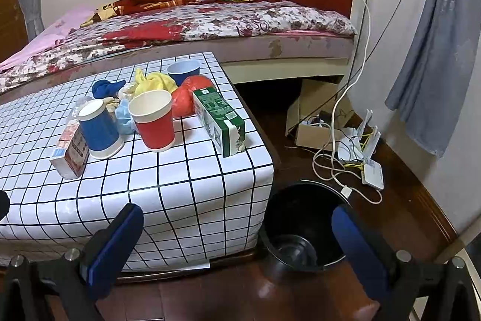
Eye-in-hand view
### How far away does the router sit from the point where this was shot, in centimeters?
86.5 cm

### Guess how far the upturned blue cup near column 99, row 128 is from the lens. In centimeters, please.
31.3 cm

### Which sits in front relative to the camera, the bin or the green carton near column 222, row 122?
The green carton

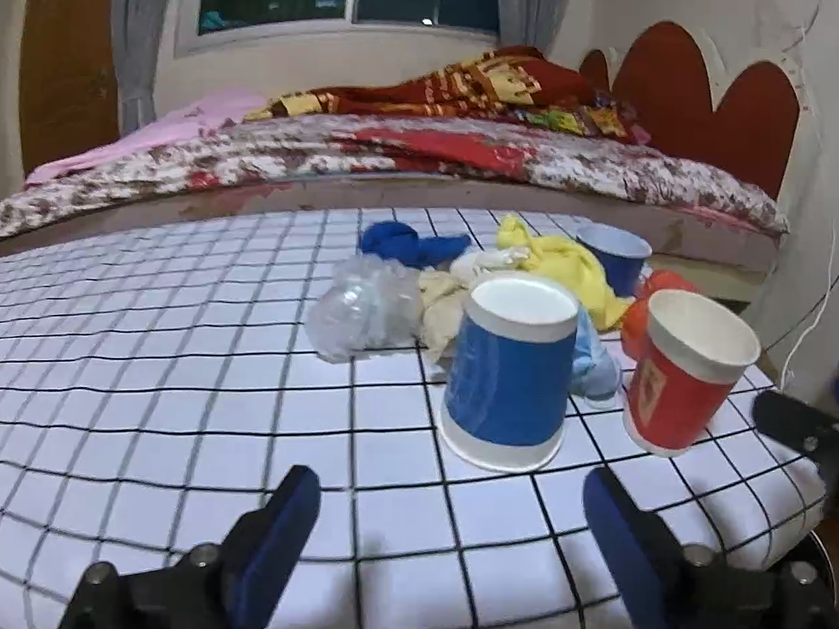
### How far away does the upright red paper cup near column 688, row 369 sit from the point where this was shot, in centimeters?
17.7 cm

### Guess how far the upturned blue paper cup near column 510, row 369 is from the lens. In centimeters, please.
17.6 cm

